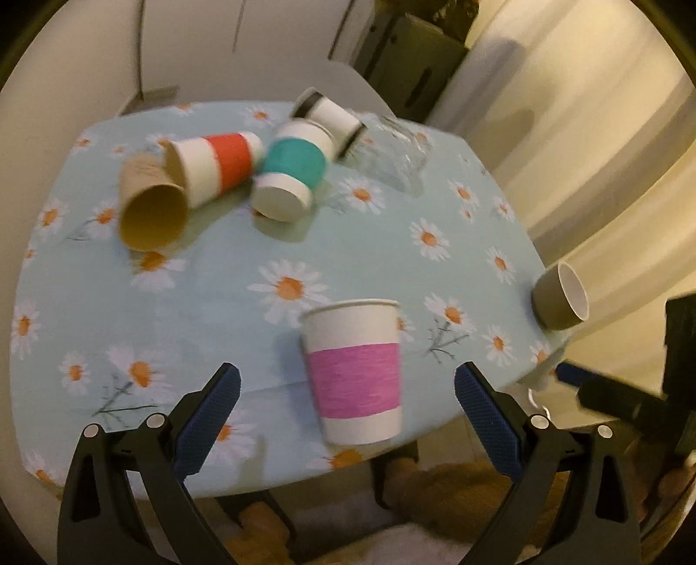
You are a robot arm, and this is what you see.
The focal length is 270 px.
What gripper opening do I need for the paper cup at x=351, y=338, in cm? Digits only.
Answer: 5.9
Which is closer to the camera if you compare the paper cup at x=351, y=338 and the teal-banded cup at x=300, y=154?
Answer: paper cup
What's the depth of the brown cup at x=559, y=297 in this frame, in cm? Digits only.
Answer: 28.6
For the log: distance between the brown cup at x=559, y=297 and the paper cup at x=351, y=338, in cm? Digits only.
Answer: 31.5
